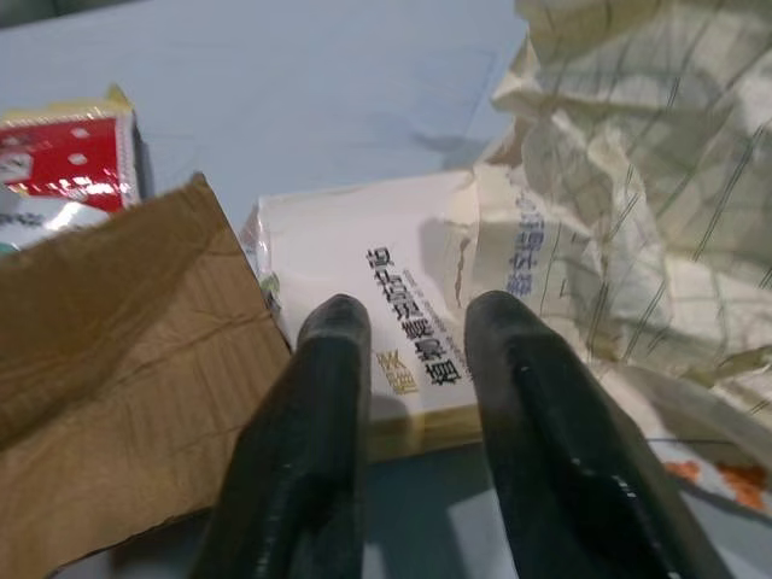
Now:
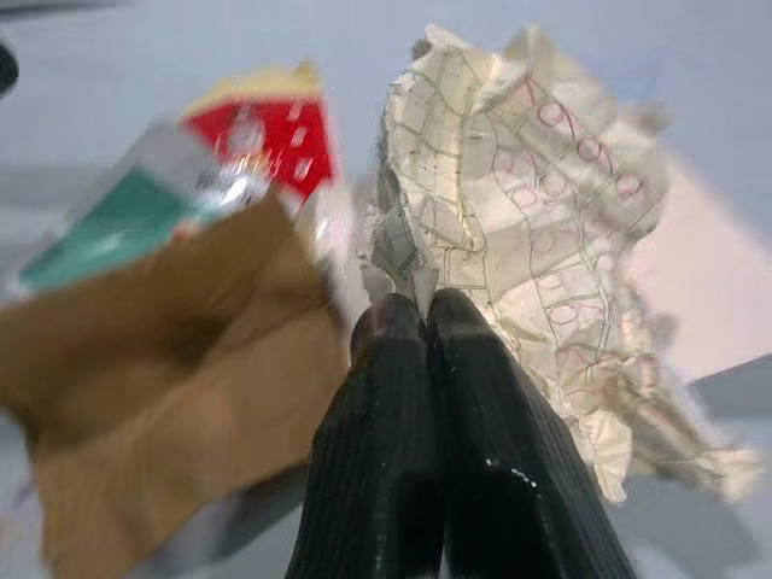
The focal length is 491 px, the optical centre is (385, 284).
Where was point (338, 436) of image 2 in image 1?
on the gripper
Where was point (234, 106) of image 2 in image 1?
[7, 135]
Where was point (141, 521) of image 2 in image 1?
out of view
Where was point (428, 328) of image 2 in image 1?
on the gripper
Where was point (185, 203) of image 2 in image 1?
out of view
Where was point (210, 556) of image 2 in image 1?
out of view
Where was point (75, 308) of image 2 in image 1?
out of view
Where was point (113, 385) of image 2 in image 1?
out of view
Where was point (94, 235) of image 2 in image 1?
out of view
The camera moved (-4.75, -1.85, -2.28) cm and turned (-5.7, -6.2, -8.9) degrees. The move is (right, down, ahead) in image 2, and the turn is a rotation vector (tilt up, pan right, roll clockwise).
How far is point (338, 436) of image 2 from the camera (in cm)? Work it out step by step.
Same point in image 1: it moves with the camera, so can't triangulate
Estimated depth ≈ 6.2 cm
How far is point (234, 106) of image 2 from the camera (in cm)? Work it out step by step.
Same point in image 1: (7, 135)
Lens distortion: small
Corrected for the turn = (7, 135) rotated by (5.7, 6.2, 8.9) degrees = (102, 41)
Parallax in x = 102 - 234 = -132 px
Pixels from centre = 102 - 385 = -283 px
Depth = (focal length · move right - pixels from centre · move ahead) / parallax = (491 · (-4.75) - (-283) · (-2.28)) / (-132) = (-2332.25 - 645.24) / (-132) = -2977.49 / (-132) = 22.6 cm
